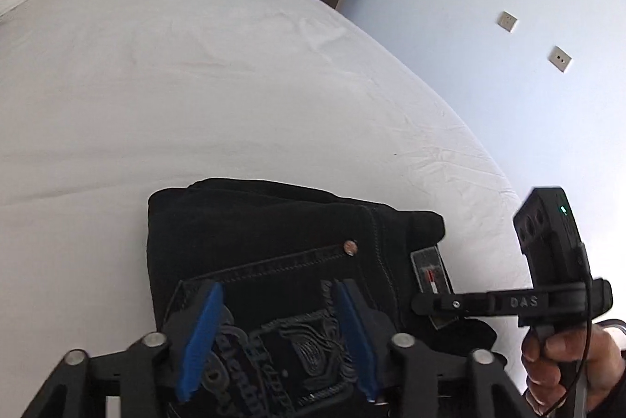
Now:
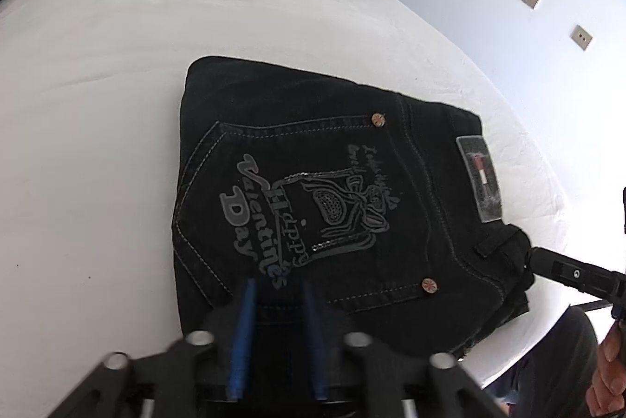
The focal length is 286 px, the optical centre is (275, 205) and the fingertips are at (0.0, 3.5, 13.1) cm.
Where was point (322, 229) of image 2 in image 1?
[304, 380]
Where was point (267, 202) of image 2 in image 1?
[246, 355]
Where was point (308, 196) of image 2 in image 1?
[287, 344]
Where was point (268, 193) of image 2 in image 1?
[246, 345]
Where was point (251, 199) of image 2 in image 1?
[228, 359]
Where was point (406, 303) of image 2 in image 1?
out of view
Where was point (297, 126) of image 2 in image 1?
[269, 265]
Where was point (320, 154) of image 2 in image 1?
[294, 297]
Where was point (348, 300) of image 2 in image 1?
out of view
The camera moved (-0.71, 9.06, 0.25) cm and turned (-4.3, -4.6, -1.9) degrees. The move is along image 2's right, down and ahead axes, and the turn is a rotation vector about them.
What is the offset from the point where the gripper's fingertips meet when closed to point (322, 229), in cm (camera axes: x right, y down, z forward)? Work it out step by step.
Match in image 1: (304, 380)
Lens distortion: too large to triangulate
Depth ≈ 16.1 cm
Right of the camera = (x − centre x) × depth / focal length = (322 − 275) × 16.1 / 286 = 2.6 cm
Down from the camera = (y − centre y) × depth / focal length = (229 − 205) × 16.1 / 286 = 1.4 cm
Offset = (right, down, depth) − fingertips = (2.6, 1.4, 16.1) − (0.0, 3.5, 13.1) = (2.6, -2.1, 3.0) cm
Would the fingertips close on that exact spot? no
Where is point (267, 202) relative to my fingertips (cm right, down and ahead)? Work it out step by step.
Match in image 1: (246, 355)
Lens distortion: too large to triangulate
Depth ≈ 16.1 cm
Right of the camera = (x − centre x) × depth / focal length = (267 − 275) × 16.1 / 286 = -0.5 cm
Down from the camera = (y − centre y) × depth / focal length = (202 − 205) × 16.1 / 286 = -0.2 cm
Offset = (right, down, depth) − fingertips = (-0.5, -0.2, 16.1) − (0.0, 3.5, 13.1) = (-0.5, -3.7, 3.0) cm
Would the fingertips close on that exact spot? no
